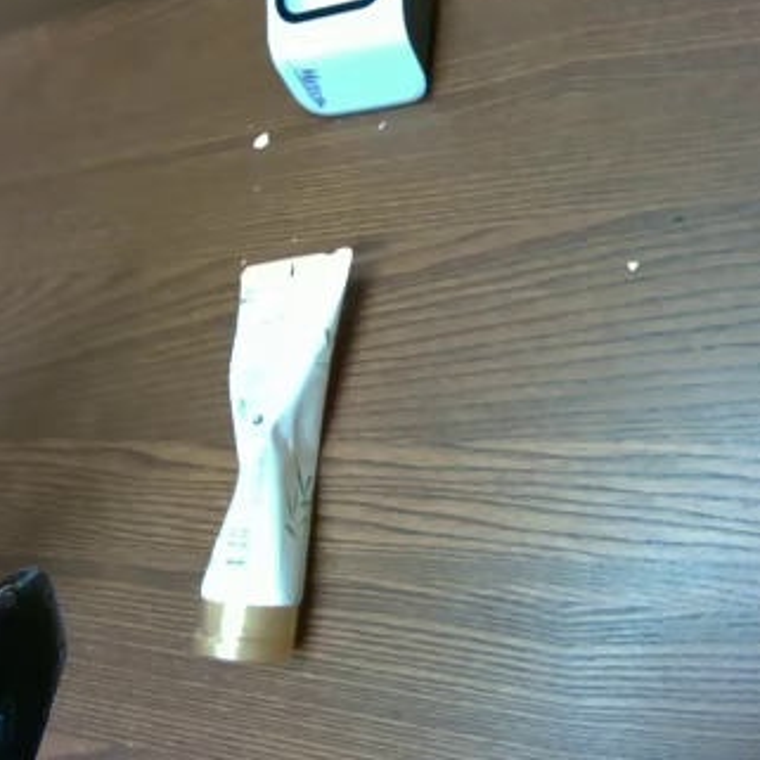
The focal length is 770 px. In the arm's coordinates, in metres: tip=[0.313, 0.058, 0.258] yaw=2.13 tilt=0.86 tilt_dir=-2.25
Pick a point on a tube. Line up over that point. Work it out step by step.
Tube: at (290, 287)
Where the gripper would land: (651, 622)
Gap right in the picture ~ -0.186 m
Gap up in the picture ~ 0.182 m
Picture right, in the arm's axes = (cos(yaw), sin(yaw)) = (cos(2.13), sin(2.13)) = (-0.531, 0.848)
Picture up, in the arm's axes = (-sin(yaw), cos(yaw)) = (-0.848, -0.531)
Move = gap right * picture right + gap up * picture up = -0.186 * (-0.531, 0.848) + 0.182 * (-0.848, -0.531) = (-0.056, -0.254) m
Goal = tip + move = (0.313, 0.058) + (-0.056, -0.254) = (0.257, -0.196) m
Length of the move = sqrt((-0.056)**2 + (-0.254)**2) = 0.260 m
Lined up already (within 0.02 m)? 0.260 >= 0.02, so no
